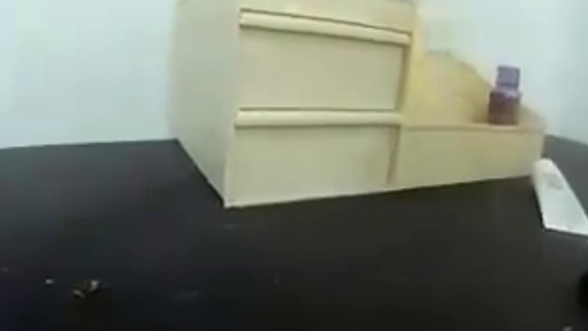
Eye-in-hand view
will need to grip the drawer @ (x=295, y=62), how wide is it
1. 10.3 cm
2. 5.6 cm
-> 2. 5.6 cm
